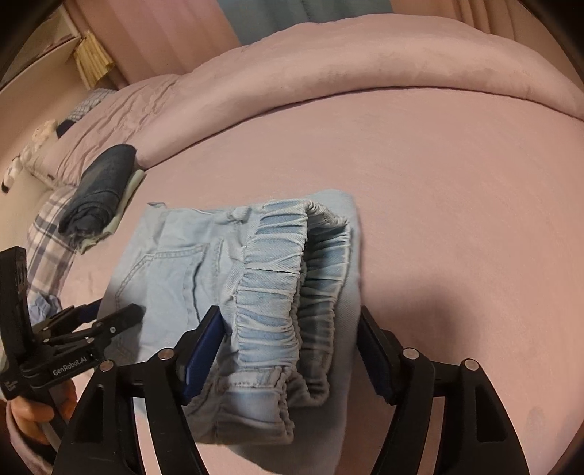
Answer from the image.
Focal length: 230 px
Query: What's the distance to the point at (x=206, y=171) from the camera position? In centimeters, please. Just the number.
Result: 31
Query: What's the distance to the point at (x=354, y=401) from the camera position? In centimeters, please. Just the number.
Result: 10
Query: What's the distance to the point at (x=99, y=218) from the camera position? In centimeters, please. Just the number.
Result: 35
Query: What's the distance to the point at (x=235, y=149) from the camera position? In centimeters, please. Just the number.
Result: 31
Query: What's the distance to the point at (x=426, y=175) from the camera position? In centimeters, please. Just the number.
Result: 16
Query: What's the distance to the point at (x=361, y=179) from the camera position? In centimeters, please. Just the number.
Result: 19
